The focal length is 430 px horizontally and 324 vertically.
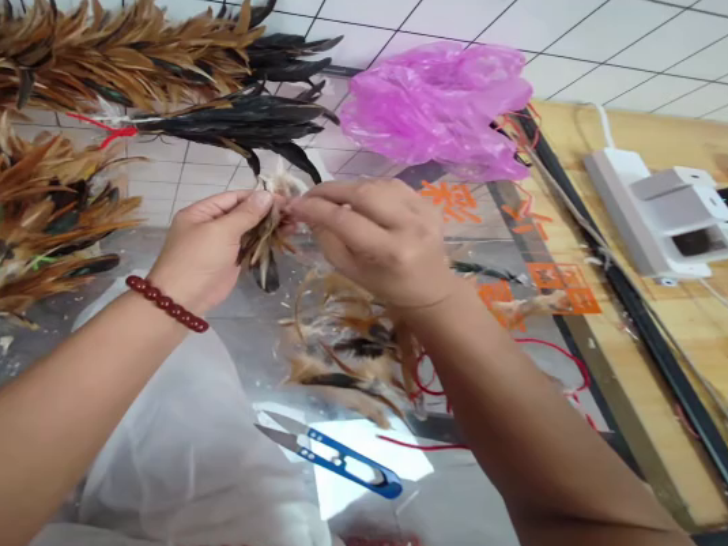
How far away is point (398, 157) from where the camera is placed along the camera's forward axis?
450 millimetres

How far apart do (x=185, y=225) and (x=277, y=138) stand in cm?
16.1

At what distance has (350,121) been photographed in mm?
424

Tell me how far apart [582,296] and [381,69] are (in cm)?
36.3

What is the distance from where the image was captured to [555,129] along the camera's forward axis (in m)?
0.653

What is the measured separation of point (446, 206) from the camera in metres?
0.467

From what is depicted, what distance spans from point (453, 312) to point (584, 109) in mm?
583

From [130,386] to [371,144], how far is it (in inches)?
13.99

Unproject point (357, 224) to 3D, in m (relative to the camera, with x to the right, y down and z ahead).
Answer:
(-0.004, -0.036, 0.249)

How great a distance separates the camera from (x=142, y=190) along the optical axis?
75.5cm

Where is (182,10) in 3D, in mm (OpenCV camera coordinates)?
(-166, -332, 328)

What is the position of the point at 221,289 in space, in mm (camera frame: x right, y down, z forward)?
(-94, 15, 282)

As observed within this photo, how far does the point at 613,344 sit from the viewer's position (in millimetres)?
496

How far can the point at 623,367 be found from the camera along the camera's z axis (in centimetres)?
49.1

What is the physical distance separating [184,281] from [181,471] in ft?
0.874

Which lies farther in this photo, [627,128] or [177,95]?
[627,128]

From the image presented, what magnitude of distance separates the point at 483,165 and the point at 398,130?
10.5cm

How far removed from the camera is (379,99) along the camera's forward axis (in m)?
0.394

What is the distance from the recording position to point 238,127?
12.79 inches
